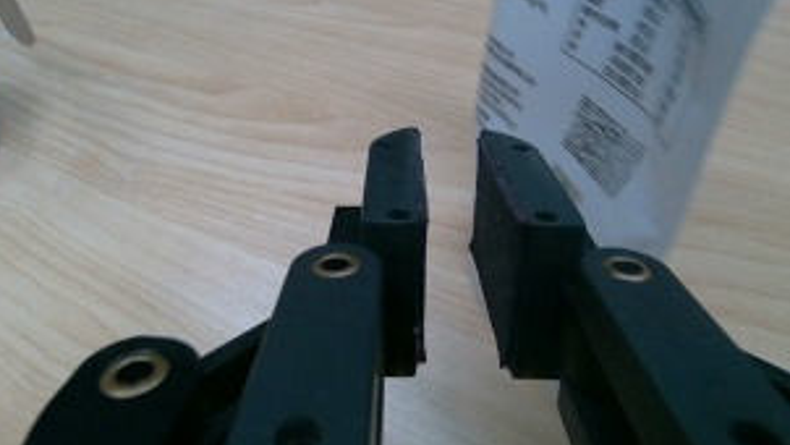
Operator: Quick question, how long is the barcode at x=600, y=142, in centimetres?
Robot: ~1.8 cm
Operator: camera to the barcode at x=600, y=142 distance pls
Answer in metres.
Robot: ~0.129 m
